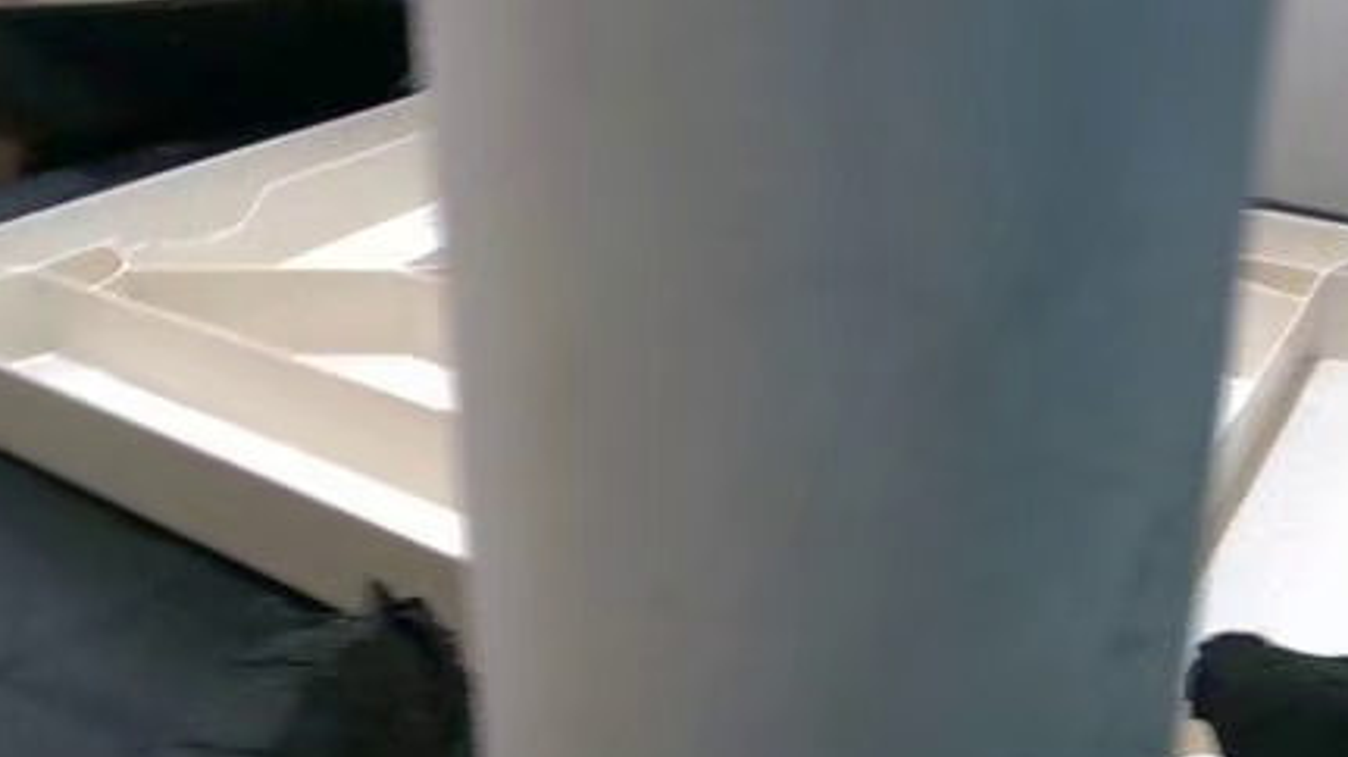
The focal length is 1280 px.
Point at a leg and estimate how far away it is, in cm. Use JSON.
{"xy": [833, 467], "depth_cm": 5.6}
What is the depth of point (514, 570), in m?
0.066
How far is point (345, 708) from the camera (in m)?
0.085
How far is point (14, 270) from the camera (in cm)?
46.0
